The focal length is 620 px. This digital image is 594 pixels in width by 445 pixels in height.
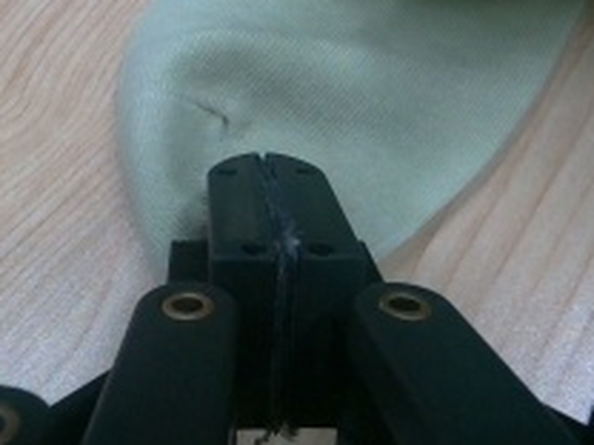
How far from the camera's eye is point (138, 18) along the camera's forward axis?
134 millimetres

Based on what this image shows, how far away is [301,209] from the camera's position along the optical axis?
3.45 inches

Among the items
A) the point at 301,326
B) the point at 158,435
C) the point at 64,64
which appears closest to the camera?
the point at 158,435

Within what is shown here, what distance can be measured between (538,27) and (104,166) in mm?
85

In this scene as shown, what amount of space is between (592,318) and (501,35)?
0.164 feet

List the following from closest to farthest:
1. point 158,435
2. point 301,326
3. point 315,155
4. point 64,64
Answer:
point 158,435, point 301,326, point 315,155, point 64,64

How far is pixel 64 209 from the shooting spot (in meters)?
0.12

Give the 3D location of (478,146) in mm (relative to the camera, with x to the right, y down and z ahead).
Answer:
(29, -13, 108)

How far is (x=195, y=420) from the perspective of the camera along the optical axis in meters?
0.06

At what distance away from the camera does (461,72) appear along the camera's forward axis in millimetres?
110

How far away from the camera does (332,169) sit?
0.10m

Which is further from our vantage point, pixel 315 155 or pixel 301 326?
pixel 315 155

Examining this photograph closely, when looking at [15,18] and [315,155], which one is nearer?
[315,155]

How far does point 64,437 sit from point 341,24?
86 mm

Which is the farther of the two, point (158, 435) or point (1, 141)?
point (1, 141)

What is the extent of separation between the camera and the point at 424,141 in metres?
0.10

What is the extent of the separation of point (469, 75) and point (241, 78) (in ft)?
0.13

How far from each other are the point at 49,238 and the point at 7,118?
0.102ft

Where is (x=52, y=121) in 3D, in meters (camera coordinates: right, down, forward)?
(-0.052, -0.021, 0.125)

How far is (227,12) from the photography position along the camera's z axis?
0.381 ft

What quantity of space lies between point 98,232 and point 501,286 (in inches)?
2.86

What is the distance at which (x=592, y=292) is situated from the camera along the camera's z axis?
4.41 inches

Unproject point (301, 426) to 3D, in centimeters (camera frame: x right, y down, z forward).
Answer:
(0.0, 2.6, 8.1)
